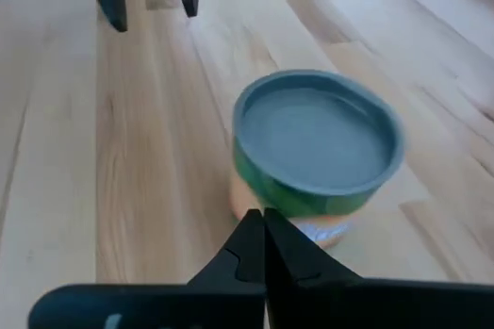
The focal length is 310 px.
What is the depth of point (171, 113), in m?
0.20
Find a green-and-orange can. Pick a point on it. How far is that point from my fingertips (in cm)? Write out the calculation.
Where the fingertips would meet: pixel (254, 225), depth ≈ 10.9 cm
Green-and-orange can: pixel (320, 150), depth ≈ 12.0 cm
Ahead = object depth − fingertip depth = 12.0 − 10.9 = 1.1 cm
Right of the fingertips ≈ 2.7 cm
Down from the fingertips ≈ -2.8 cm
Total distance = √(ahead² + right² + down²) = √(1.1² + 2.7² + (-2.8)²) = 4.0 cm
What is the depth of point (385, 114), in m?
0.13
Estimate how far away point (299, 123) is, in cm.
13.0
